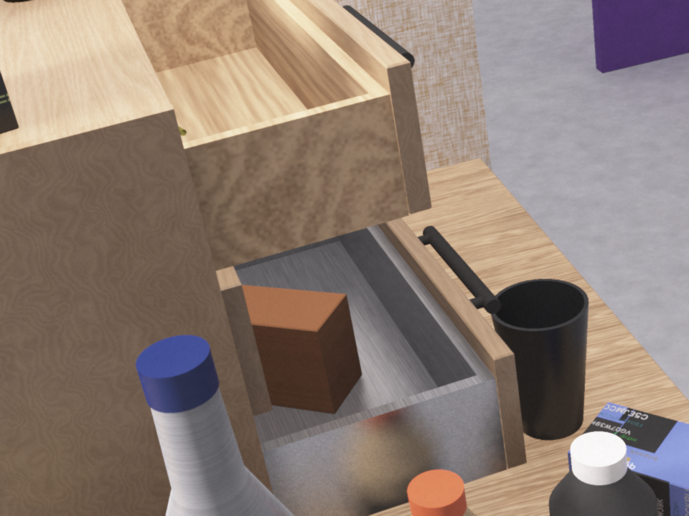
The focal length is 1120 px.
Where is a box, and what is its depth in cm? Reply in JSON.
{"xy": [304, 346], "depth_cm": 71.0}
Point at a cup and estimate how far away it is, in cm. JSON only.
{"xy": [547, 352], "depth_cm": 78.0}
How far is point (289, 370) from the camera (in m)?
0.73
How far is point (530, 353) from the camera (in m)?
0.78
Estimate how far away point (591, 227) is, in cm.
273.9
